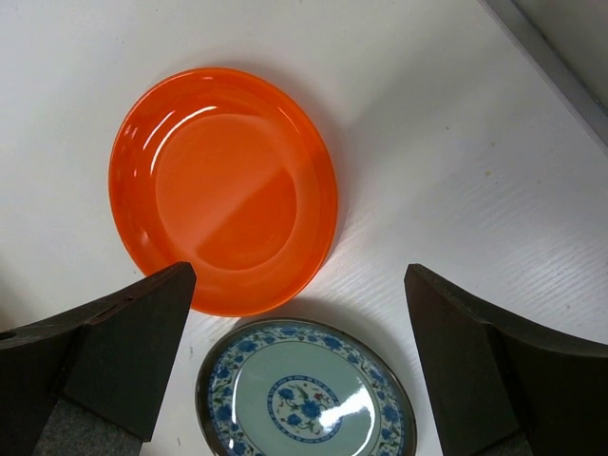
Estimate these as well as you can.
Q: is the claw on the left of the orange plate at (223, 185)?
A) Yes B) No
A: B
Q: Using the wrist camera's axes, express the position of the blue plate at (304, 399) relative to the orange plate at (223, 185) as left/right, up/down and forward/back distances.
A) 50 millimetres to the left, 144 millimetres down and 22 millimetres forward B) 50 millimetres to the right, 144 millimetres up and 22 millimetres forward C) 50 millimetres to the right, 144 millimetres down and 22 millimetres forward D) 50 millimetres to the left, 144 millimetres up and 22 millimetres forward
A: C
